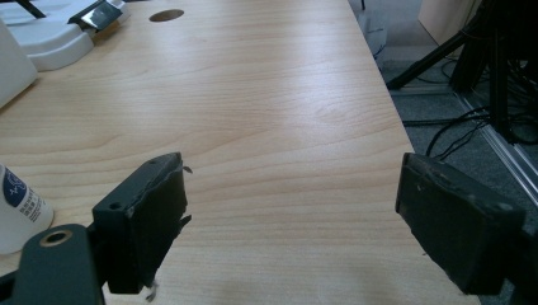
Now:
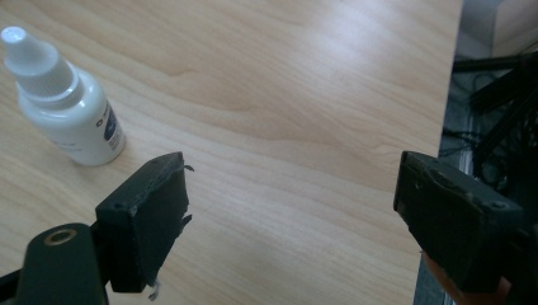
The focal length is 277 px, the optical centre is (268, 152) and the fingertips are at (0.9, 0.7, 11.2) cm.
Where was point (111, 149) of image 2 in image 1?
[28, 219]
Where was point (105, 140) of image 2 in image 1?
[12, 206]
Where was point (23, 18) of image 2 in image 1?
out of view
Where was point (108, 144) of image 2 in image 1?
[19, 211]
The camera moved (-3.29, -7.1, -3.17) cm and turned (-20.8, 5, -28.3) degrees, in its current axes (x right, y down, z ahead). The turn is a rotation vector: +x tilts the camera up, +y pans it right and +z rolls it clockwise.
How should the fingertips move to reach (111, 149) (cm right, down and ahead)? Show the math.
In image 1: (28, 219)
Lens distortion: small
With the camera's turn undone = (28, 219) rotated by (20.8, -5, 28.3) degrees = (-12, -25)
Disparity in y = -25 − 149 = -174 px
Pixels from centre = -25 − 152 = -177 px
Depth = (focal length × move down − pixels from centre × move ahead) ÷ disparity = (277 × (-7.1) − (-177) × (-3.17)) ÷ (-174) = (-1966.7 − 561.09) ÷ (-174) = -2527.79 ÷ (-174) = 14.5 cm
Right of the camera = (x − centre x) × depth ÷ focal length = (111 − 268) × 14.5 ÷ 277 = -8.2 cm
Down from the camera = (y − centre y) × depth ÷ focal length = (149 − 152) × 14.5 ÷ 277 = -0.2 cm
Offset = (right, down, depth) − fingertips = (-8.2, -0.2, 14.5) − (0.9, 0.7, 11.2) = (-9.1, -0.9, 3.3) cm
If I closed now, would that point be between the fingertips? no
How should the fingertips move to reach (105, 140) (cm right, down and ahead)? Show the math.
In image 1: (12, 206)
Lens distortion: small
With the camera's turn undone = (12, 206) rotated by (20.8, -5, 28.3) degrees = (-29, -51)
Disparity in y = -51 − 140 = -191 px
Pixels from centre = -51 − 152 = -203 px
Depth = (focal length × move down − pixels from centre × move ahead) ÷ disparity = (277 × (-7.1) − (-203) × (-3.17)) ÷ (-191) = (-1966.7 − 643.51) ÷ (-191) = -2610.21 ÷ (-191) = 13.7 cm
Right of the camera = (x − centre x) × depth ÷ focal length = (105 − 268) × 13.7 ÷ 277 = -8.1 cm
Down from the camera = (y − centre y) × depth ÷ focal length = (140 − 152) × 13.7 ÷ 277 = -0.6 cm
Offset = (right, down, depth) − fingertips = (-8.1, -0.6, 13.7) − (0.9, 0.7, 11.2) = (-9.0, -1.3, 2.5) cm
If I closed now, would that point be between the fingertips? no
